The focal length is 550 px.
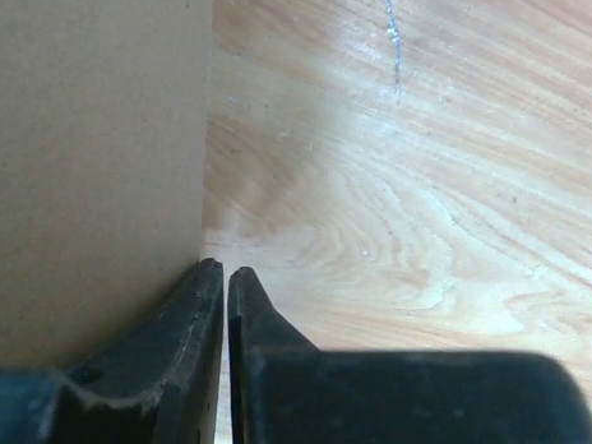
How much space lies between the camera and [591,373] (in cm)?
19.3

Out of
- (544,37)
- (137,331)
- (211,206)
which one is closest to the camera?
(137,331)

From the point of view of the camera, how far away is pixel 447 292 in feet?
0.577

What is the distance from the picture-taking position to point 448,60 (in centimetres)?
14.2

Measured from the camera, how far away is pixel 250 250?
0.547 ft

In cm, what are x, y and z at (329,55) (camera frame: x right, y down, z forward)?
(0.8, -4.3, 14.0)

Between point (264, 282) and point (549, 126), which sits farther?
point (264, 282)

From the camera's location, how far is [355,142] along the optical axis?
0.151m

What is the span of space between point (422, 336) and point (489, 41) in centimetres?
9.4

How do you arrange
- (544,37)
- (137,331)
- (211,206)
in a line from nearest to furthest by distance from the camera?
1. (137,331)
2. (544,37)
3. (211,206)

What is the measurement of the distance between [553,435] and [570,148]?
0.453 ft

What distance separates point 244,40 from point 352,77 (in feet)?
0.097

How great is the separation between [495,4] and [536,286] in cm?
8.7

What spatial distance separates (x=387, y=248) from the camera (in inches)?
6.60

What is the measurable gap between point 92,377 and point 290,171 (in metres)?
0.093

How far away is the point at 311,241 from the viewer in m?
0.166

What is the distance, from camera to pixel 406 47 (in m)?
0.140

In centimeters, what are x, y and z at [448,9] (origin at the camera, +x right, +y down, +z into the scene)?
(3.7, -5.2, 13.6)

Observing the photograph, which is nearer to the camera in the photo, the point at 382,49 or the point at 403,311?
the point at 382,49

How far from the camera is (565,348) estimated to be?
0.188 meters

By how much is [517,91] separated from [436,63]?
0.023 metres

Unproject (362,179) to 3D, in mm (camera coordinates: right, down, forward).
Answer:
(18, -12, 157)

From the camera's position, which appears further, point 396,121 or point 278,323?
point 396,121
